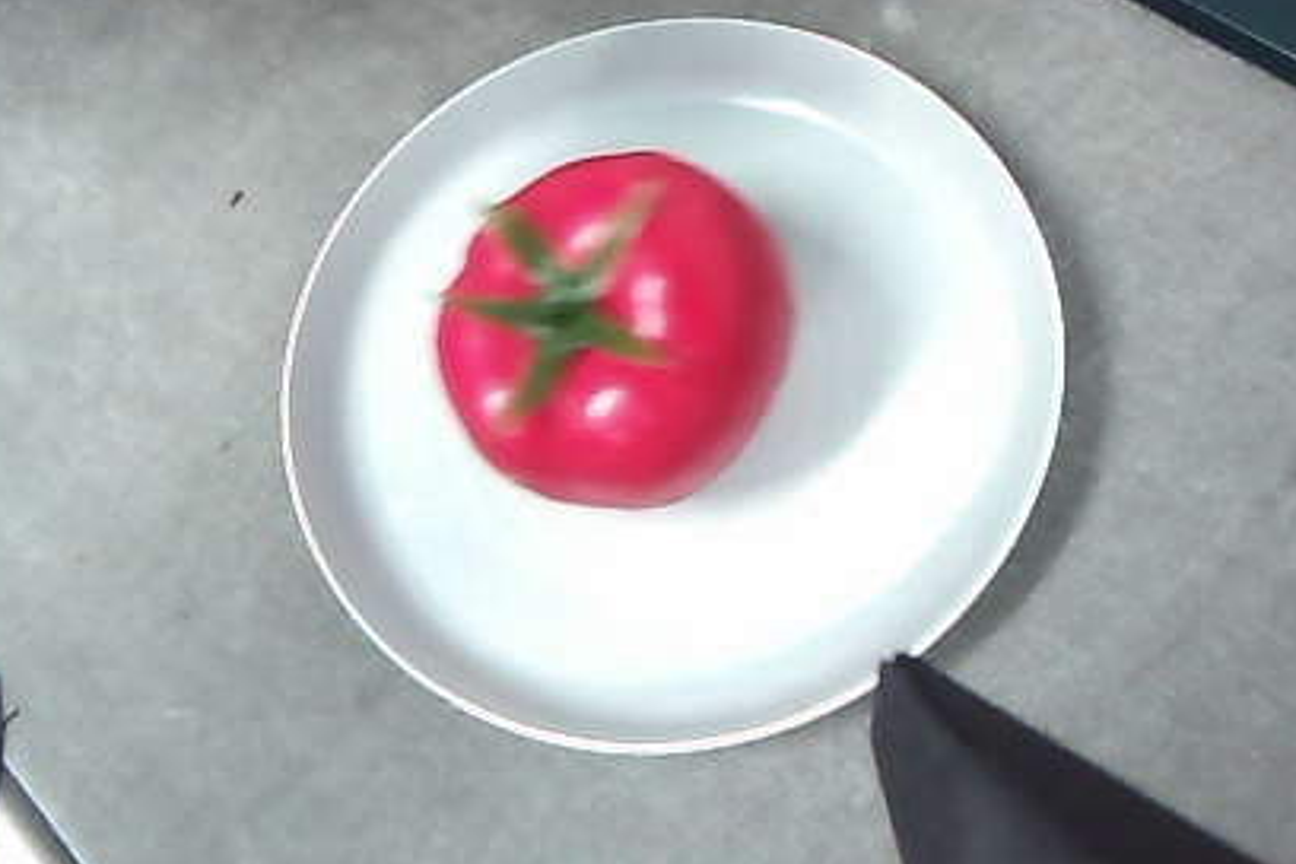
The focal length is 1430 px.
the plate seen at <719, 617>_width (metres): 0.183
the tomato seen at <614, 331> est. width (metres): 0.075
